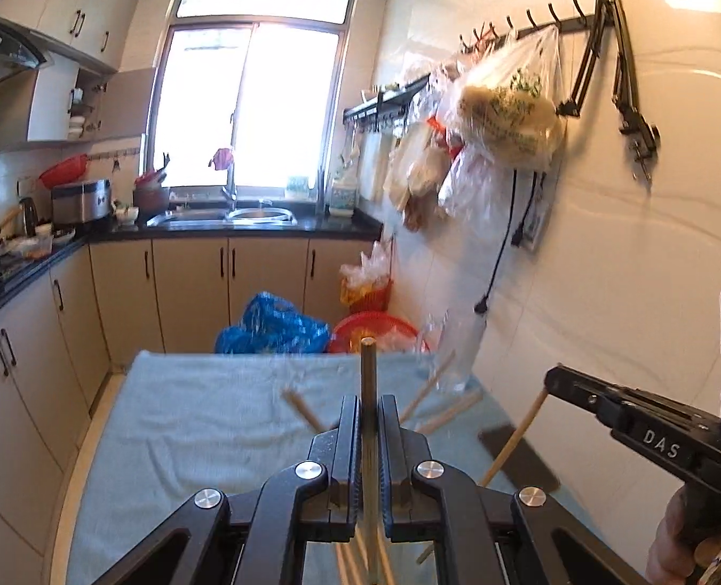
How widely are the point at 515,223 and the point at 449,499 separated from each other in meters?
0.767

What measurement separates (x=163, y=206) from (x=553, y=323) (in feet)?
6.040

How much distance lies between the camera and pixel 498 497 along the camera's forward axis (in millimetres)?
64

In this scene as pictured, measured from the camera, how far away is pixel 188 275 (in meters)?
1.354

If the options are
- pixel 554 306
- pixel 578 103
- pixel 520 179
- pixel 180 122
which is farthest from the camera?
pixel 180 122

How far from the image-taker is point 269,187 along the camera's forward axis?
189.4 cm

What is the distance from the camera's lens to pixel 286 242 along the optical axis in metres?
1.447

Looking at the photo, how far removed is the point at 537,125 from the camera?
1.687 feet

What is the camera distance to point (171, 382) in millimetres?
500

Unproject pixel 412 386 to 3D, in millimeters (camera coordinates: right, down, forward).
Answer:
(100, 181, 614)

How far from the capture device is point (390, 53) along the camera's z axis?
1451mm

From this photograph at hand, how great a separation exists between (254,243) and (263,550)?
1453 mm

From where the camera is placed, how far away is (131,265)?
1242 millimetres

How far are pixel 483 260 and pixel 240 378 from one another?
0.665 metres

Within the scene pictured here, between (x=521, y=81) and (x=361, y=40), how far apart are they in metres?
1.642

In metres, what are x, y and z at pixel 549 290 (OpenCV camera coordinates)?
(0.402, -0.010, 0.621)

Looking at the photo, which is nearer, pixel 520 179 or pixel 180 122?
pixel 520 179

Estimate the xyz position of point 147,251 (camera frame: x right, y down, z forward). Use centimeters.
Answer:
(-95.7, -20.4, 125.0)

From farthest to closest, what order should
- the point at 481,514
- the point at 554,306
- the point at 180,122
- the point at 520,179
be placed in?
the point at 180,122, the point at 520,179, the point at 554,306, the point at 481,514

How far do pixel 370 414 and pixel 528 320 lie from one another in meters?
0.683

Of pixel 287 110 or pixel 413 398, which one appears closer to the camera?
pixel 413 398

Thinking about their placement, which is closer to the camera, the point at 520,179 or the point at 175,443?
the point at 175,443

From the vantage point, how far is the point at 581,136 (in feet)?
1.658
